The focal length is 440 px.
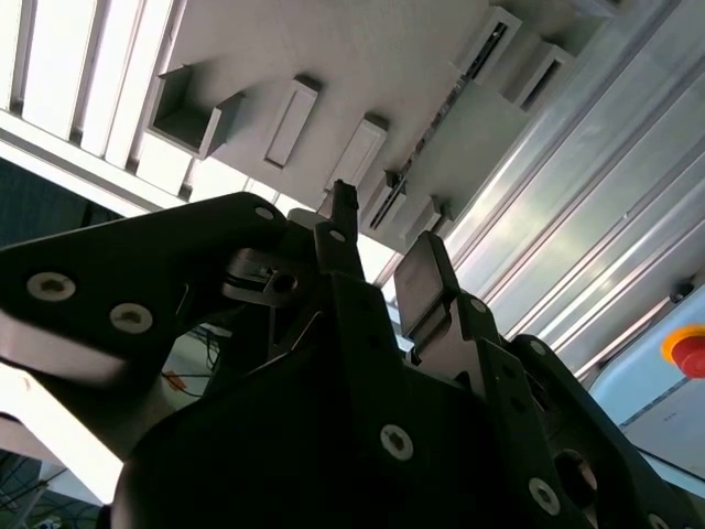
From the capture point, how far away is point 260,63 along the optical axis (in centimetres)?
25.7

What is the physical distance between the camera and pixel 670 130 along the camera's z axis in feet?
0.88

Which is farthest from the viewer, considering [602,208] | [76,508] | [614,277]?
[76,508]

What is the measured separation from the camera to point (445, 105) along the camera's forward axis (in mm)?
258

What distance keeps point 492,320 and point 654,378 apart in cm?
29.1

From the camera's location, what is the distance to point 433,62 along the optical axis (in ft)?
0.82

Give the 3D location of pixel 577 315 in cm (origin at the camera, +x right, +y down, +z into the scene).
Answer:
(18.0, 4.4, 34.5)

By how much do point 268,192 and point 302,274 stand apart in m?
0.21

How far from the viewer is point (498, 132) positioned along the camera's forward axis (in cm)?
26.9

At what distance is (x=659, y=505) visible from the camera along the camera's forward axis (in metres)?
0.09

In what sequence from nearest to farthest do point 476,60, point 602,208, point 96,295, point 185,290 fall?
point 96,295, point 185,290, point 476,60, point 602,208

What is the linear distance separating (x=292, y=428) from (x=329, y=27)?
237mm

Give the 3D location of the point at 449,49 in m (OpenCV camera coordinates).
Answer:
(0.056, -0.121, 0.247)

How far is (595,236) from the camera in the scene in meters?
0.31

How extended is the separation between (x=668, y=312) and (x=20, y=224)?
158.8cm

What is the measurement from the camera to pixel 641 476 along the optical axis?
90 millimetres

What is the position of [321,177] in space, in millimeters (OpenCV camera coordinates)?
(-20, -55, 291)

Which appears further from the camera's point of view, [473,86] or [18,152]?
[18,152]

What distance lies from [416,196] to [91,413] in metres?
0.25

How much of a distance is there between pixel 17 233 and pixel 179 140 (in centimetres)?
142.0

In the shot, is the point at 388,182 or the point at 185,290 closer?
the point at 185,290

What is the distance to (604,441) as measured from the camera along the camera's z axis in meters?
0.10

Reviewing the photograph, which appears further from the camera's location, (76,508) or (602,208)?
(76,508)
